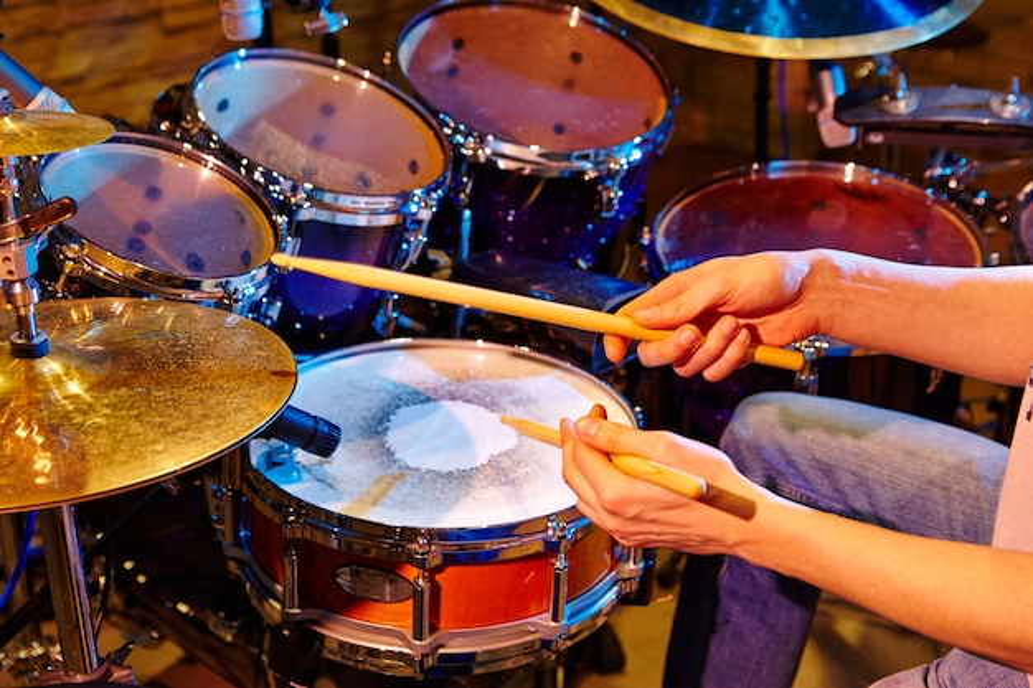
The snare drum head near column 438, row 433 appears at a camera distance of 5.5ft.
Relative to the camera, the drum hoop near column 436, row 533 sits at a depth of 5.0ft.
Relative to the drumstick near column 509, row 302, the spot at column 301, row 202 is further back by 1.4ft.
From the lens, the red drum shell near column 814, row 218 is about 7.0ft away.
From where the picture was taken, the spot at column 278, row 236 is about 5.8ft away.
